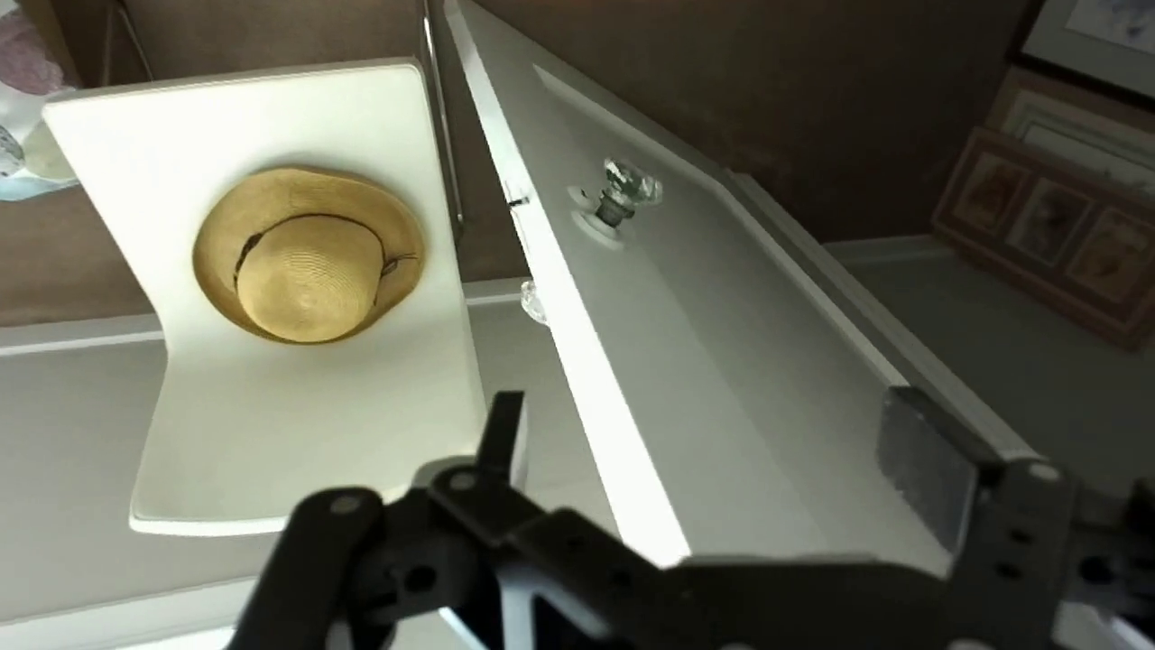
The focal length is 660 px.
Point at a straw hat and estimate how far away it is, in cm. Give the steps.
Position in the image: (310, 245)
Edge pixels: (294, 343), (322, 170)
Apparent span = √((322 − 294)² + (343 − 170)²) = 175 px
Physical span ≈ 23.3 cm
Distance = focal length × physical span ÷ apparent span = 660 × 23.3 ÷ 175 = 87.9 cm
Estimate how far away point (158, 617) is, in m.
0.89
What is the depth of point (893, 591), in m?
0.09
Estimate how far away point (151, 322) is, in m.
1.36
